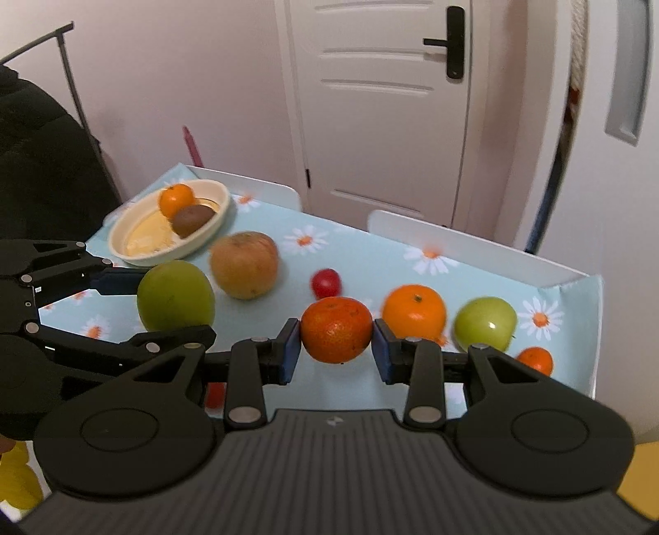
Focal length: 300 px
If I'm looking through this camera, how far away is the spot at column 421, row 64? Tell me briefly.
Estimated at 95.1 cm.

State how much farther from the camera the spot at column 243, row 320 is than the spot at column 315, row 333. Tell me briefly.
It's 17.0 cm deeper.

Please report the distance between the lens and the spot at column 424, row 348. Tell me briefly.
The depth is 9.1 cm.

When you look at this photo, can you tell me which of the two, the spot at column 368, row 376 or the spot at column 274, row 266, is positioned farther away from the camera that took it? Tell me briefly.
I think the spot at column 274, row 266.

Depth estimate for the spot at column 307, row 266, please. Tell me briefly.
Its depth is about 35.3 cm.

